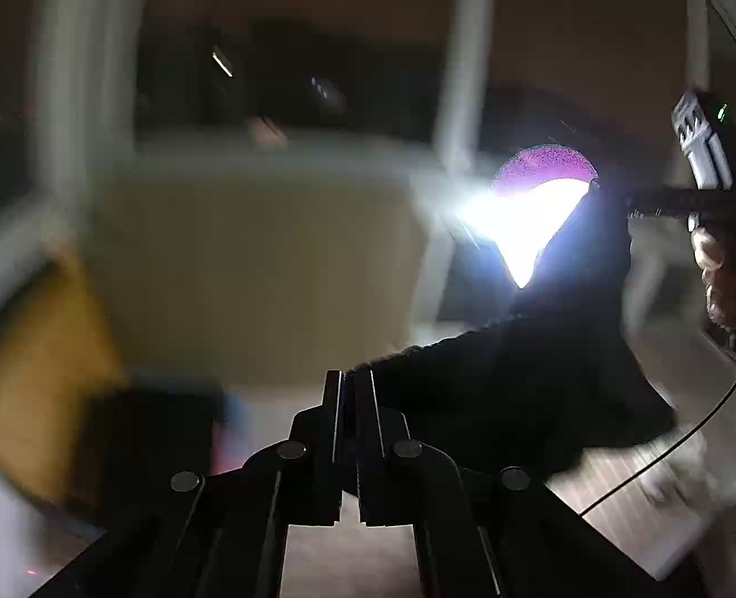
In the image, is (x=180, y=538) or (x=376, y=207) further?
(x=376, y=207)

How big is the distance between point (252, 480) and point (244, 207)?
50.7 cm

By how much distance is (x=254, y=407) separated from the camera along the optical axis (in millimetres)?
626

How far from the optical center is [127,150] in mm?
488

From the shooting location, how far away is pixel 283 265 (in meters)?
0.557

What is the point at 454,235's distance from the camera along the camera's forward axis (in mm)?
700

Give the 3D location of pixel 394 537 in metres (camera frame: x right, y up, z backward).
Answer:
(0.046, -0.375, -0.449)

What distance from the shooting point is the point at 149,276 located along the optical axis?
1.655ft

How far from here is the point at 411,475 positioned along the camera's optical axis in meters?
0.068

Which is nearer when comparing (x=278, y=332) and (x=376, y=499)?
(x=376, y=499)

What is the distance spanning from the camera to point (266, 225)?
1.719 feet

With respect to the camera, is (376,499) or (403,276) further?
(403,276)

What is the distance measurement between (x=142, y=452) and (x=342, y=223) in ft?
1.638

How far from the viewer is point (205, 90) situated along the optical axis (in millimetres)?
502

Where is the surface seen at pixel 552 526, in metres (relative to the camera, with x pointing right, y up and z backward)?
(0.036, -0.044, -0.049)

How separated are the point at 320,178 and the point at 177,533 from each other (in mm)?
549

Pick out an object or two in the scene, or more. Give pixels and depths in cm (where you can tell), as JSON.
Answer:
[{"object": "black garment", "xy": [514, 386]}, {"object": "pale cushioned seat", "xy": [255, 257], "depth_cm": 53.9}, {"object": "yellow-brown box", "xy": [36, 375]}]

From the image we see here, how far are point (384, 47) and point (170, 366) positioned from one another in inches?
29.41
